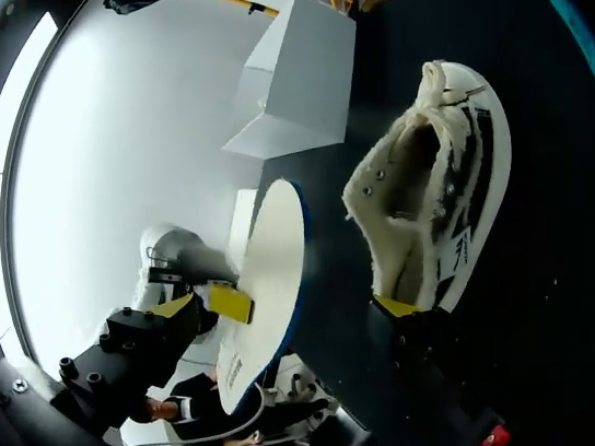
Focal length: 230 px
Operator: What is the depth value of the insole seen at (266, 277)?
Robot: The depth at the insole seen at (266, 277) is 16 cm.
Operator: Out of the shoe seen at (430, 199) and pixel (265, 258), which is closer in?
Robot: In the depth comparison of the shoe seen at (430, 199) and pixel (265, 258), the closer one is the shoe seen at (430, 199).
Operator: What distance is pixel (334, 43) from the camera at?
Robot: The range from the camera to pixel (334, 43) is 32 cm.
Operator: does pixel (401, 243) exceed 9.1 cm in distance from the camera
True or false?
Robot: true
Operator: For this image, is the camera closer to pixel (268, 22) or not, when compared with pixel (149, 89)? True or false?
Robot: false
